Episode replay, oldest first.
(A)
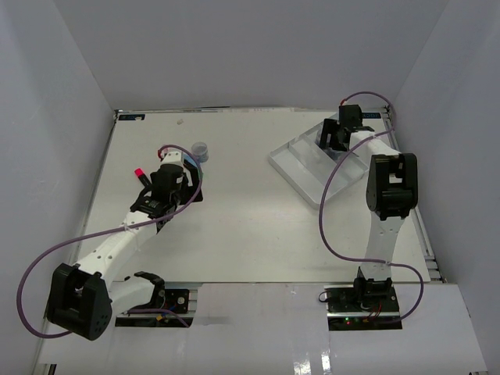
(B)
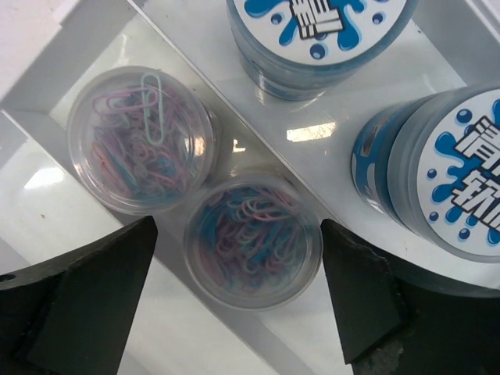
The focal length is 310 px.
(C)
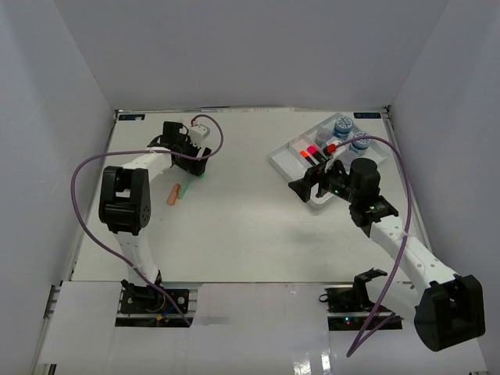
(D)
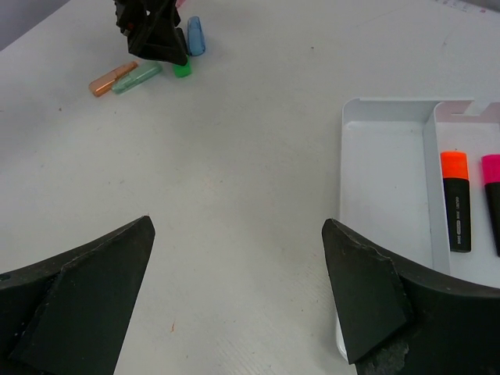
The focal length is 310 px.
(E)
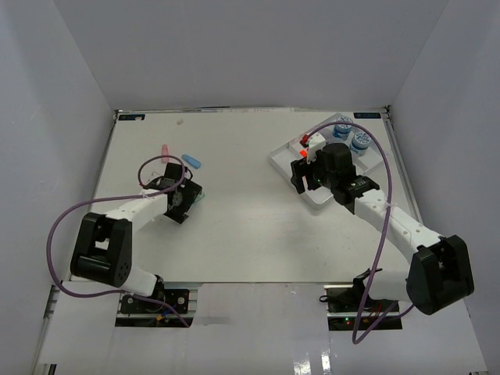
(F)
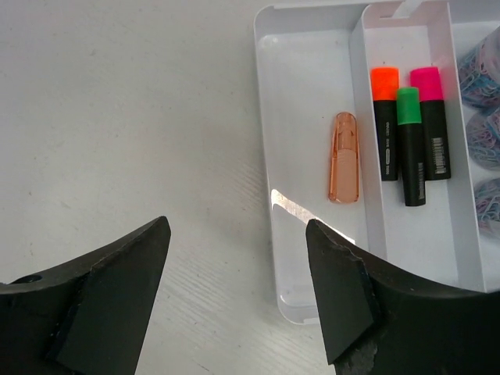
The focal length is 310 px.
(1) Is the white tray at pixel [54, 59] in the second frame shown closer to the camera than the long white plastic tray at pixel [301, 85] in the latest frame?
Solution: yep
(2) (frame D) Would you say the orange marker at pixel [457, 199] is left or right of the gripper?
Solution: right
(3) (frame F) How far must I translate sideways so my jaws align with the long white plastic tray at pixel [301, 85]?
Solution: 0.055 m right
